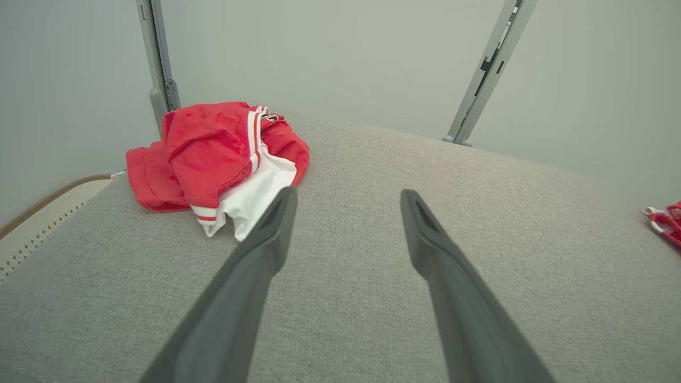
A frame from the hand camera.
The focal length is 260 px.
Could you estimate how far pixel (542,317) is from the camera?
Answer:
24.5 cm.
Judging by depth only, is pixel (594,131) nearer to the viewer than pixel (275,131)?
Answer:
Nope.
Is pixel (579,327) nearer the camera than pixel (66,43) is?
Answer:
Yep.
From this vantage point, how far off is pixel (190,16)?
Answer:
76.9 cm.
